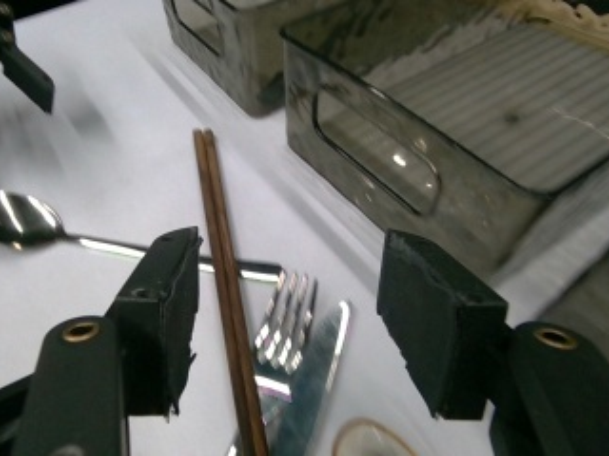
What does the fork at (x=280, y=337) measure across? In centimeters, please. 2.3
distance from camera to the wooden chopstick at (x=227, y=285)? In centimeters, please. 20.3
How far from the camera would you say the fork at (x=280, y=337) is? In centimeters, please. 19.0
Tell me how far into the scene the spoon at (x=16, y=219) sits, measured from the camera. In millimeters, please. 239
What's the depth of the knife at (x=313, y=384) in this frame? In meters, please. 0.172
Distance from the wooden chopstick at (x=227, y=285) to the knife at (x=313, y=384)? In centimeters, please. 6.1
